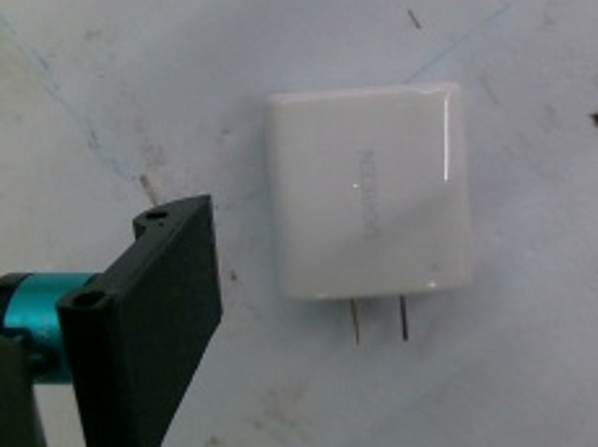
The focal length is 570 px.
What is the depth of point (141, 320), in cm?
7.8
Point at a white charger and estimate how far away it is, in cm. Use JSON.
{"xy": [365, 144], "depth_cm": 12.9}
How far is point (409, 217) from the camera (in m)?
0.13
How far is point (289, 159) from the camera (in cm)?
13.0
